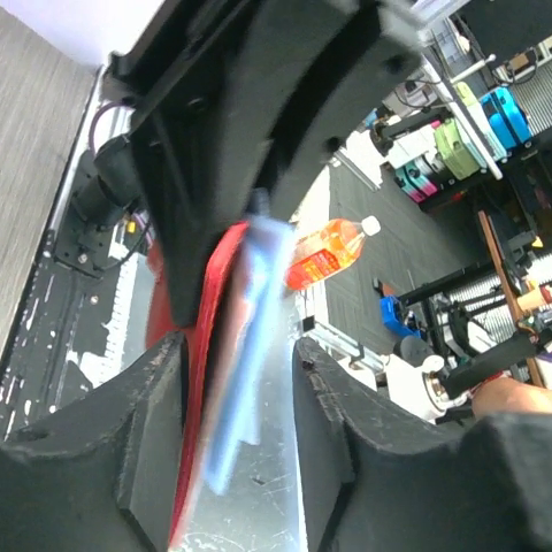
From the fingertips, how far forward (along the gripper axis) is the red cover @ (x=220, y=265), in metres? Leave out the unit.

0.021

